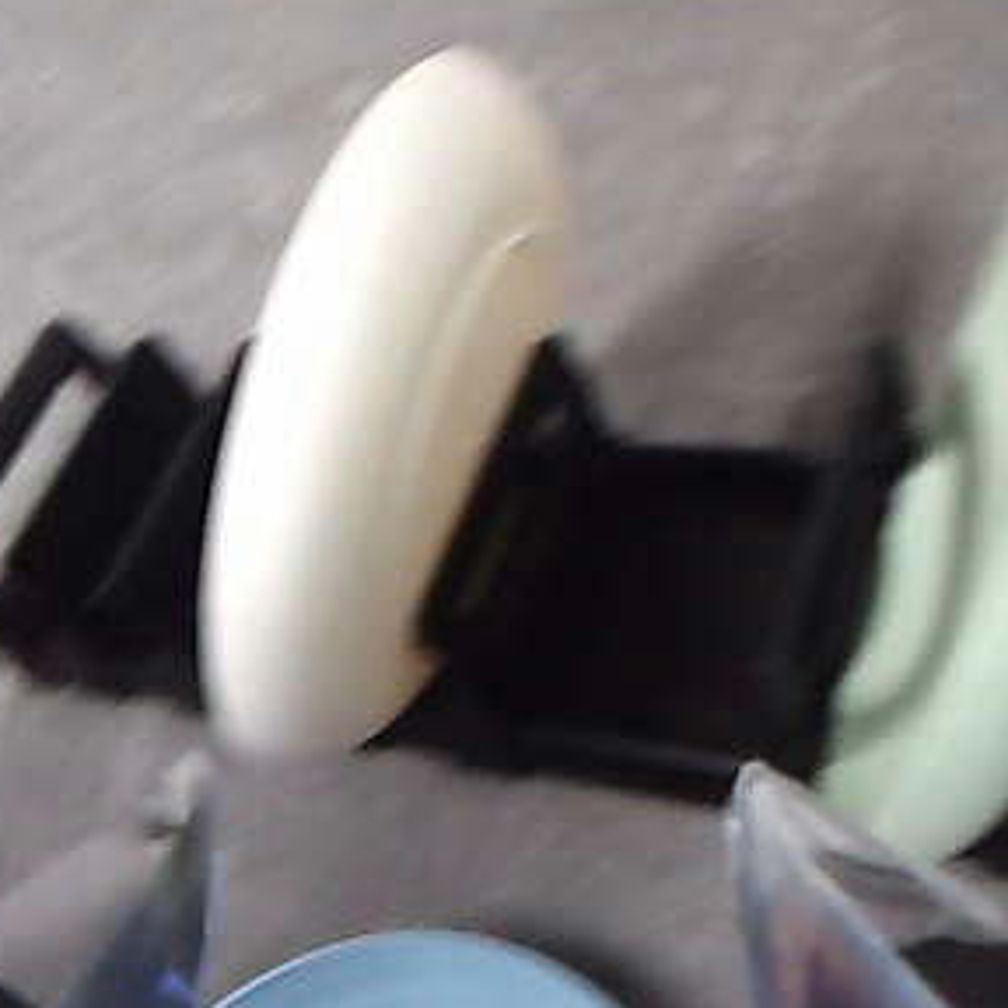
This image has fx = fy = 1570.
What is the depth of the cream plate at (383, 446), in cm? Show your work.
Physical span ≈ 17.9 cm
Opposite edges: (255, 753), (495, 62)
Span in the image = √((495 - 255)² + (753 - 62)²) = 731 px
Depth = focal length · physical span / span in the image = 1570 · 17.9 / 731 = 38.4 cm
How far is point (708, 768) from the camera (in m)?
0.413
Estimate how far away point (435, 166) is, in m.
0.353
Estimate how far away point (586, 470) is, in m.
0.490
